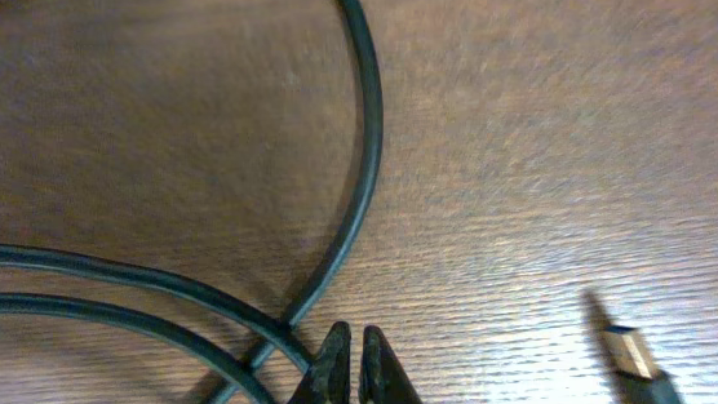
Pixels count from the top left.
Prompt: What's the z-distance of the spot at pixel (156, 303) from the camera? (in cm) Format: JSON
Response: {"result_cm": 13.4}

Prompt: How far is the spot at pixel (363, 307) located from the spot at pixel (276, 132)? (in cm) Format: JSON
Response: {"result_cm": 6.1}

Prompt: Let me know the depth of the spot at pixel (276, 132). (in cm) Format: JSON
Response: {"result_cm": 13.1}

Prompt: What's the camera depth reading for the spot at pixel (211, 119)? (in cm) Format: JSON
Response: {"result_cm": 13.2}

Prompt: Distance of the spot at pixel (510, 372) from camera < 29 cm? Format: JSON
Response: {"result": true}

